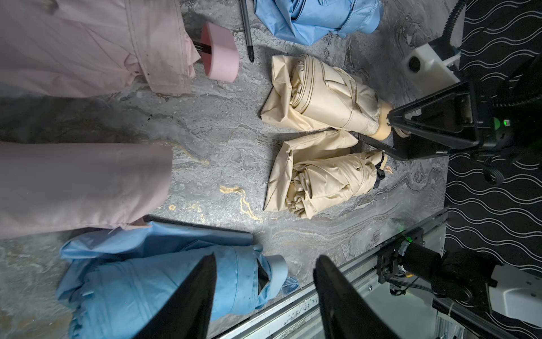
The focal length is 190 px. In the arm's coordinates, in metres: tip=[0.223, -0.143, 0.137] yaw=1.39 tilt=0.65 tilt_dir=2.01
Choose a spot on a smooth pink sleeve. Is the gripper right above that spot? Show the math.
Smooth pink sleeve: pixel (82, 188)
Spot straight below the gripper: (204, 199)
Gap right in the picture ≈ -0.083 m
Gap up in the picture ≈ 0.033 m
Picture right, in the arm's axes = (cos(yaw), sin(yaw)) = (cos(1.39), sin(1.39)) = (0.180, 0.984)
Picture up, in the arm's axes = (-sin(yaw), cos(yaw)) = (-0.984, 0.180)
Move = gap right × picture right + gap up × picture up = -0.083 × (0.180, 0.984) + 0.033 × (-0.984, 0.180) = (-0.047, -0.076) m
Goal = tip + move = (0.223, -0.143) + (-0.047, -0.076) = (0.176, -0.219) m
Distance to move = √((-0.047)² + (-0.076)²) = 0.089 m
Lined up (within 0.02 m)? 0.089 ≥ 0.02, so no
